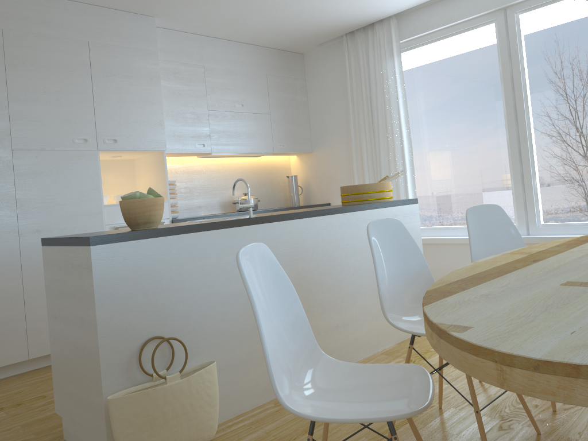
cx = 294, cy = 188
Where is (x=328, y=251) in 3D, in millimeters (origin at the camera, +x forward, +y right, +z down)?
(3017, 206, 373)

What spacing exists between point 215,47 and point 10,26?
6.33 ft

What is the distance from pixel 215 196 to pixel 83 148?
173 centimetres

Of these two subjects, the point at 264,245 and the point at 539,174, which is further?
the point at 539,174

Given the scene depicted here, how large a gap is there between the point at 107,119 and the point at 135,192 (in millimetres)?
1906

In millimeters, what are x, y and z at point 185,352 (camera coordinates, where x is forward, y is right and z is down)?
(2170, -465, 702)

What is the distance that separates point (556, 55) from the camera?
4.03 metres

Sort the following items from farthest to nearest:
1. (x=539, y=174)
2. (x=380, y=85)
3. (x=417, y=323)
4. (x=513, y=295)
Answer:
(x=380, y=85), (x=539, y=174), (x=417, y=323), (x=513, y=295)

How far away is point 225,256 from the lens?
2504mm

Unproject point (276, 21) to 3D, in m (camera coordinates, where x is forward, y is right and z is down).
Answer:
(4.76, -0.16, -1.56)

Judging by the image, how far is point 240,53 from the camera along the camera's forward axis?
526 centimetres

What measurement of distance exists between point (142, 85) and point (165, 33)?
2.31 feet

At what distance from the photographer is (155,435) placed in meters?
2.03

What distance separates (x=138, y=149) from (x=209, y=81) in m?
1.15

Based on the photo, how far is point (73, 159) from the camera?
381 centimetres

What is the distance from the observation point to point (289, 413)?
244 cm

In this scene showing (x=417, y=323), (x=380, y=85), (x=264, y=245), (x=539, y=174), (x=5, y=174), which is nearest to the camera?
(x=264, y=245)

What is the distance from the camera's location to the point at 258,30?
497 centimetres

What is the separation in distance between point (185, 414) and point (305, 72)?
14.6 feet

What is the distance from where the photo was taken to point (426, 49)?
4.85 m

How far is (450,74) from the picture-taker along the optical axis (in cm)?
469

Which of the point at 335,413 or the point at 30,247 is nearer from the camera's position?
the point at 335,413

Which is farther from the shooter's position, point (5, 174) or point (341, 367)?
point (5, 174)
